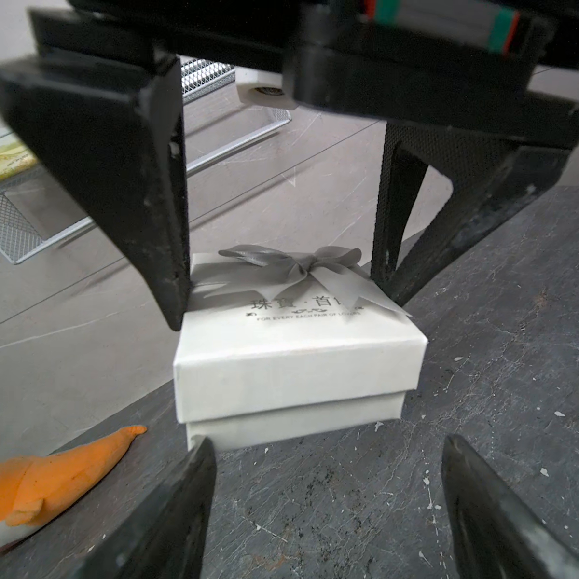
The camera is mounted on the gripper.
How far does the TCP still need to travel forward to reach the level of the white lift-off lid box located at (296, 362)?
~0.9 cm.
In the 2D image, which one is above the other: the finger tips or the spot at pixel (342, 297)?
The spot at pixel (342, 297).
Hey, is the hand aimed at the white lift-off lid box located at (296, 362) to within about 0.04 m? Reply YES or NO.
YES.
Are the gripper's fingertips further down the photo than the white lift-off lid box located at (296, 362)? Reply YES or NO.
YES.
